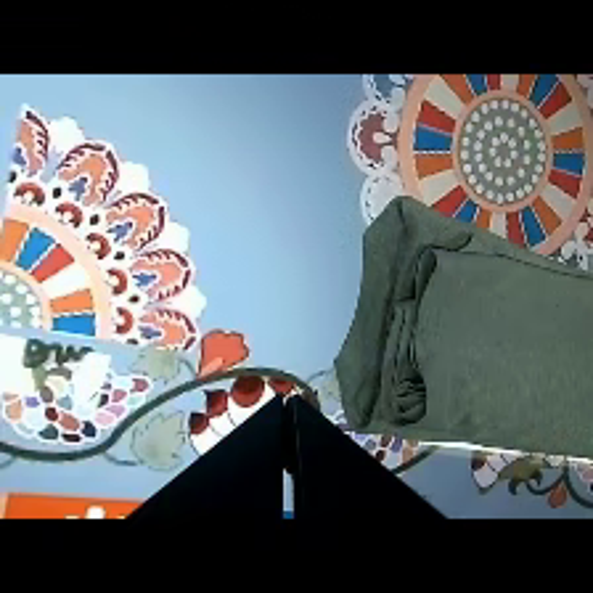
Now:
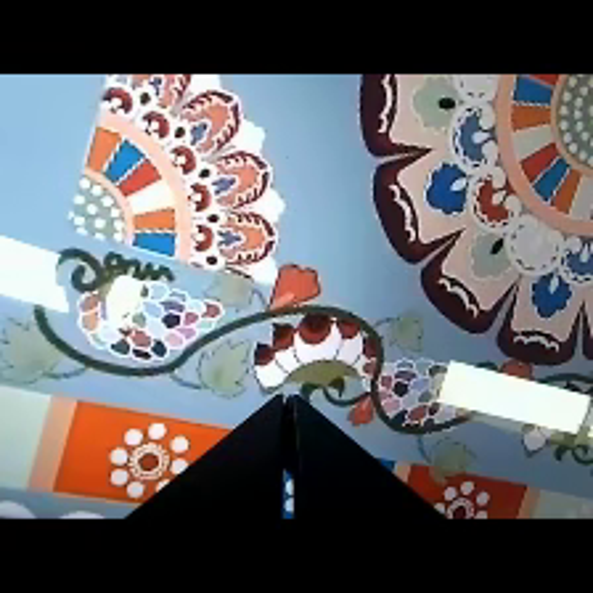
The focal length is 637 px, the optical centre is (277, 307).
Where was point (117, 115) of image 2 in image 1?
[24, 204]
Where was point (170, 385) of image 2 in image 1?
[104, 465]
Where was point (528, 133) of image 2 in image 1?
[433, 179]
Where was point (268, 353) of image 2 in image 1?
[203, 421]
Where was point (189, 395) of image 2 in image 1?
[125, 473]
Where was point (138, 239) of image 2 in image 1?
[57, 323]
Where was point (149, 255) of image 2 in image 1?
[69, 337]
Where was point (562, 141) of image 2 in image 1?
[468, 183]
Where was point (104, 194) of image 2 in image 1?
[17, 282]
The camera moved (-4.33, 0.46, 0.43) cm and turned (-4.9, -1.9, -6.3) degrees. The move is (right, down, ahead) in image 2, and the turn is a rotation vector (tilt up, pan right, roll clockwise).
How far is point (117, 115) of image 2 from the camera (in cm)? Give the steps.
In image 1: (24, 204)
Lens distortion: small
Corrected for the turn = (24, 204) rotated by (4.9, 1.9, 6.3) degrees = (59, 122)
Disparity in x = 59 - 117 = -58 px
Pixels from centre = 59 - 277 = -218 px
Depth = (focal length * move right - pixels from centre * move ahead) / disparity = (637 * (-4.33) - (-218) * 0.43) / (-58) = (-2758.21 - (-93.74)) / (-58) = -2664.47 / (-58) = 45.9 cm
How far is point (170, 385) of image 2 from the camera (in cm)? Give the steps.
In image 1: (104, 465)
Lens distortion: small
Corrected for the turn = (104, 465) rotated by (4.9, 1.9, 6.3) degrees = (116, 389)
Disparity in x = 116 - 170 = -54 px
Pixels from centre = 116 - 277 = -161 px
Depth = (focal length * move right - pixels from centre * move ahead) / disparity = (637 * (-4.33) - (-161) * 0.43) / (-54) = (-2758.21 - (-69.23)) / (-54) = -2688.98 / (-54) = 49.8 cm
